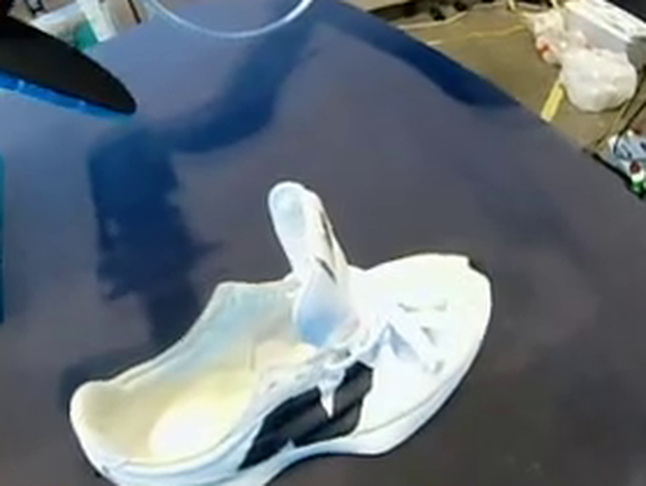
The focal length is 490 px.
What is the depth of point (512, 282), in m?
0.364
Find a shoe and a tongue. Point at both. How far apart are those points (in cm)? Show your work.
Shoe: at (335, 359), depth ≈ 26.7 cm
Tongue: at (326, 315), depth ≈ 23.3 cm
Offset in the image plane ≈ 2.6 cm
Depth offset = 26.7 − 23.3 = 3.4 cm
Straight-line distance = √(offset in the image plane² + depth offset²) = √(2.6² + 3.4²) = 4.3 cm
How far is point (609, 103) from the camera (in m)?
1.487
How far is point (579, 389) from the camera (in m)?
0.301
